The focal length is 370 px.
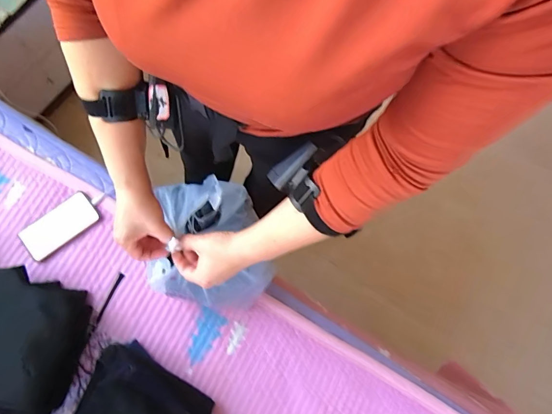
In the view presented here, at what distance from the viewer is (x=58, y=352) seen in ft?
1.940

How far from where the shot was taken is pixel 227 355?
714mm

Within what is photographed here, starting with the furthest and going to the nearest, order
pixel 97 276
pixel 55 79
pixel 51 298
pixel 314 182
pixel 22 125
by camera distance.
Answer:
pixel 55 79 > pixel 22 125 > pixel 97 276 > pixel 51 298 > pixel 314 182

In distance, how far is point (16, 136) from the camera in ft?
2.514

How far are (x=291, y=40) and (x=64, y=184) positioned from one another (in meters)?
0.707

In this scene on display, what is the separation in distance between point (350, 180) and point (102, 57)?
0.284m

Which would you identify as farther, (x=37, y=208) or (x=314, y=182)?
(x=37, y=208)

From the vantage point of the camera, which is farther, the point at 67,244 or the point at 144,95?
the point at 67,244

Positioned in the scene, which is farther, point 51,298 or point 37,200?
point 37,200

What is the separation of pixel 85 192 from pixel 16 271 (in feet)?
0.689

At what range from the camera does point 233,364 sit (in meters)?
0.713

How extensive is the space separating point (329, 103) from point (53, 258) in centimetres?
68.3

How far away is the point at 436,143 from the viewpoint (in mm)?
309

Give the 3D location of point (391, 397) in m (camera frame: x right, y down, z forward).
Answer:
(0.223, 0.377, 0.750)

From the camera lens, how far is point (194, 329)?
2.346 feet

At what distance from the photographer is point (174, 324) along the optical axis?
2.329 feet

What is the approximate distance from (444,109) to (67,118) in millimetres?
1344

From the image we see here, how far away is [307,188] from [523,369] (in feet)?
5.186

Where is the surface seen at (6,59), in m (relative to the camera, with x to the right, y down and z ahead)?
(-0.741, -0.406, 0.940)

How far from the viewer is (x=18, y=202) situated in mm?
718

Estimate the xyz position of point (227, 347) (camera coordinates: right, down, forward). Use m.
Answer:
(-0.099, 0.282, 0.718)

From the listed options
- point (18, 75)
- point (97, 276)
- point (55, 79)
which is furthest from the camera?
point (55, 79)

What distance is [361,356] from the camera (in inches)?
30.45
